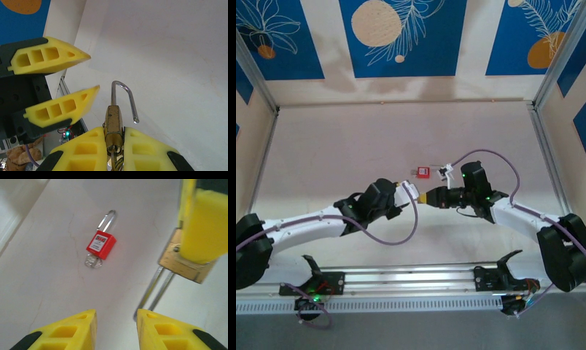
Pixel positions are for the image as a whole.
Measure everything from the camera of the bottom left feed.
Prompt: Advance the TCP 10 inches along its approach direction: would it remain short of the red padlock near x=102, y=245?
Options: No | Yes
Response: No

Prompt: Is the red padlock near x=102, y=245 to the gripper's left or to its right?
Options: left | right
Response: left

